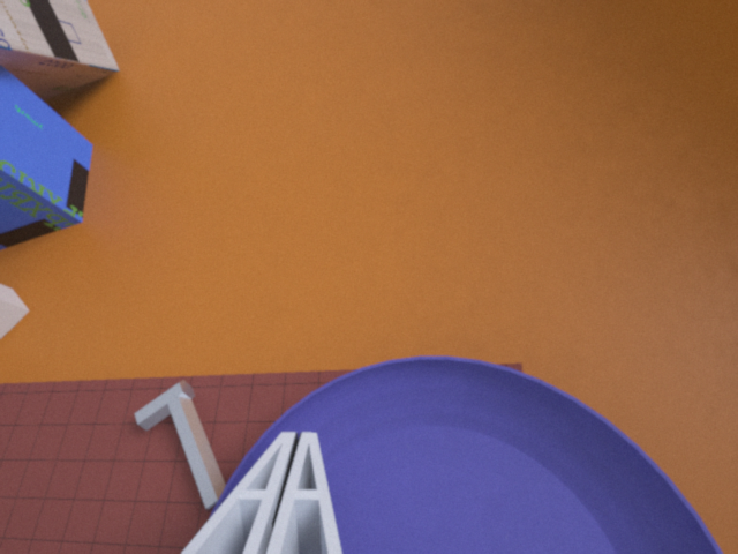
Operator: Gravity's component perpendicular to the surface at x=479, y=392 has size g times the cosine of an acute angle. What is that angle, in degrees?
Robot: Approx. 34 deg
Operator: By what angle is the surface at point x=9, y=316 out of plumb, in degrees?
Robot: Approx. 0 deg
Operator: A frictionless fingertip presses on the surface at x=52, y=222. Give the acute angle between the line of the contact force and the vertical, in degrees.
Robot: Approx. 90 deg
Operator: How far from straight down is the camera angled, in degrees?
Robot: Approx. 29 deg
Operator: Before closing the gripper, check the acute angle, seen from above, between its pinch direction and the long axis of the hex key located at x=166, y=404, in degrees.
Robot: Approx. 57 deg
